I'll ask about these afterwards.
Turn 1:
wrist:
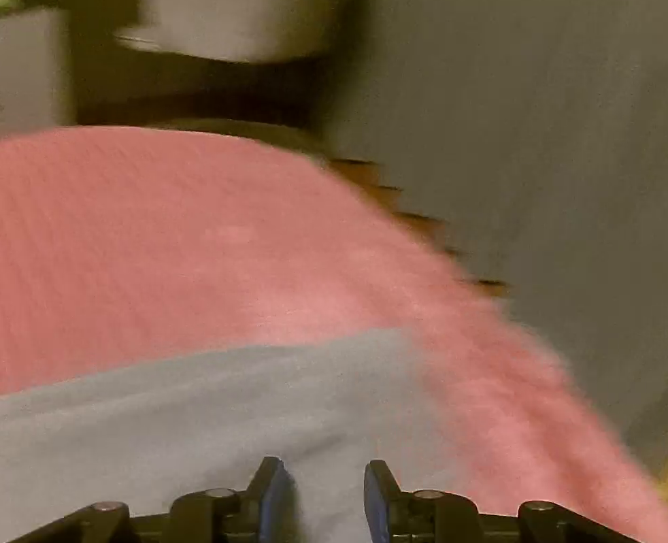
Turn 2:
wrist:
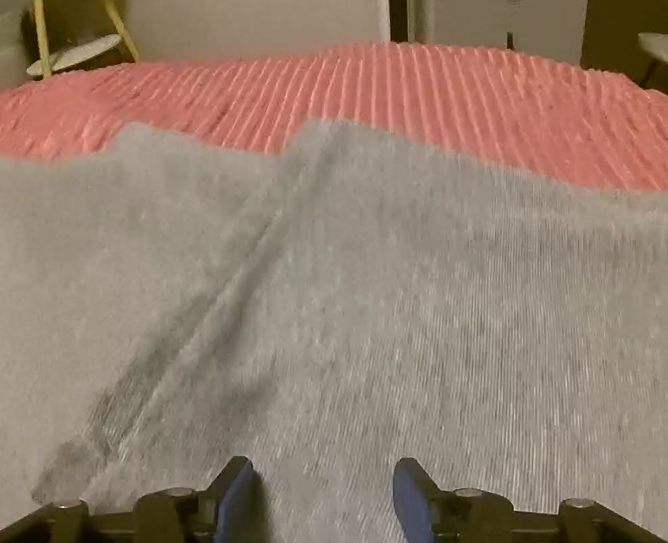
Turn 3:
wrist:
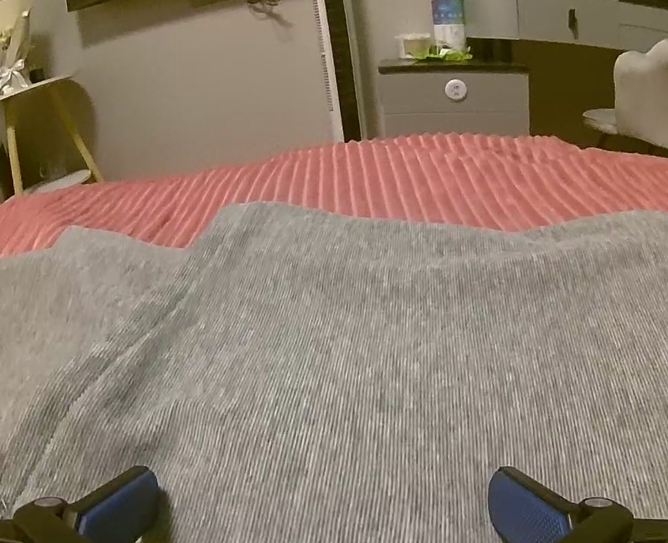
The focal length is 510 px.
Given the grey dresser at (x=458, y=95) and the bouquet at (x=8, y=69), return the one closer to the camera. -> the grey dresser
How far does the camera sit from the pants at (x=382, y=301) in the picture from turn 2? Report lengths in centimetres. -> Roughly 20.1 centimetres from the viewpoint.
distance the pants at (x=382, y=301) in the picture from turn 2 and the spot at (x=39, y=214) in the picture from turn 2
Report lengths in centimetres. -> Around 21.0 centimetres.
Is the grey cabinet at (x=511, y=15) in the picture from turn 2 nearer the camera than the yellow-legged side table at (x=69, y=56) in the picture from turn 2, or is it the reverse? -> The grey cabinet is closer to the camera.
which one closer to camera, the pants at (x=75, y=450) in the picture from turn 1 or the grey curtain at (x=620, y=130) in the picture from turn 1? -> Closer: the pants
